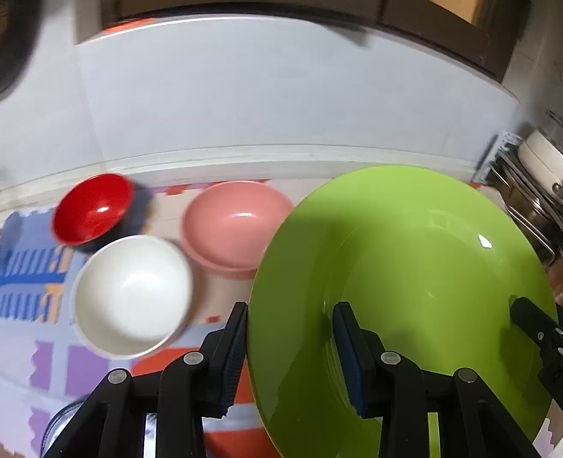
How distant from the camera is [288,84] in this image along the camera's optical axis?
299 mm

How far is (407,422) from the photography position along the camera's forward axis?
4.7cm

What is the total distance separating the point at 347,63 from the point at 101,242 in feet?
1.19

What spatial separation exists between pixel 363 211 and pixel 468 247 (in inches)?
3.55

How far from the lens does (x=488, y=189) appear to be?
421 mm

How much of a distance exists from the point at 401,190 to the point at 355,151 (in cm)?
25.0

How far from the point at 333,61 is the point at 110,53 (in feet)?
0.90

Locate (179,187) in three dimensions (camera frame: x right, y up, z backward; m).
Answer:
(-0.147, 0.060, -0.356)

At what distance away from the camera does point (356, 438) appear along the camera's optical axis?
86 mm

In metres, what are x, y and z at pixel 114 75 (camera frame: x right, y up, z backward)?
(-0.203, 0.188, -0.233)

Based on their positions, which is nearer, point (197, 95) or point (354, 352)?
point (354, 352)

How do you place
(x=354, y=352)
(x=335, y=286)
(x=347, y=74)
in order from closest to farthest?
(x=354, y=352), (x=335, y=286), (x=347, y=74)

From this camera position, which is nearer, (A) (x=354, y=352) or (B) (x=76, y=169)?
(A) (x=354, y=352)

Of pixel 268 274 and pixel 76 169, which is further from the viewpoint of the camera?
pixel 76 169

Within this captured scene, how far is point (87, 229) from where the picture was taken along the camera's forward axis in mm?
283

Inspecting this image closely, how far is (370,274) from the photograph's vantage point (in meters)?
0.14

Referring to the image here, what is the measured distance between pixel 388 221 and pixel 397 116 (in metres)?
0.28

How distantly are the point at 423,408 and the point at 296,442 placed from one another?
0.193ft

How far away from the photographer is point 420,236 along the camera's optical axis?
163mm

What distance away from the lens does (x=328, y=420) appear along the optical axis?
0.09 metres

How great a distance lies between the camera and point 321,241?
0.14m

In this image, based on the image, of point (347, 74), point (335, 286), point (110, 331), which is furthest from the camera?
point (347, 74)

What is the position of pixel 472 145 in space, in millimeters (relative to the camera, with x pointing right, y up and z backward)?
(385, 178, -416)
